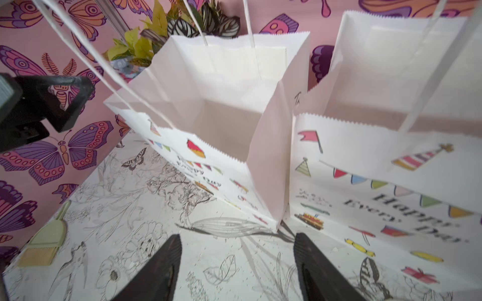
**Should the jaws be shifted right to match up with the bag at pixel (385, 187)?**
yes

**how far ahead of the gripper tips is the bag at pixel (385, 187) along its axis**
4.7 cm

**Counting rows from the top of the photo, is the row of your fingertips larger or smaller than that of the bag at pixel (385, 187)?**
larger

